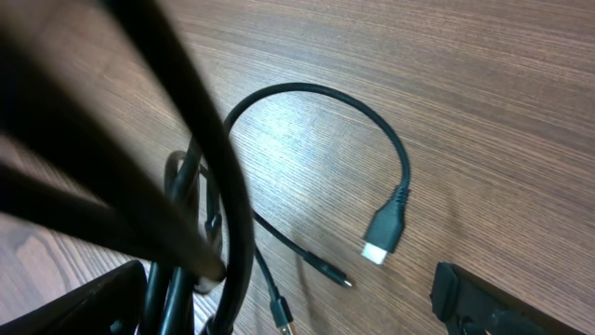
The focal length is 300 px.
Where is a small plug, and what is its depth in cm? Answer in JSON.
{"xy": [329, 270], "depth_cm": 26.4}
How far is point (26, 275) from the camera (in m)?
0.400
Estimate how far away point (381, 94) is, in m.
0.297
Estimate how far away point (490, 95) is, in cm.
26.1
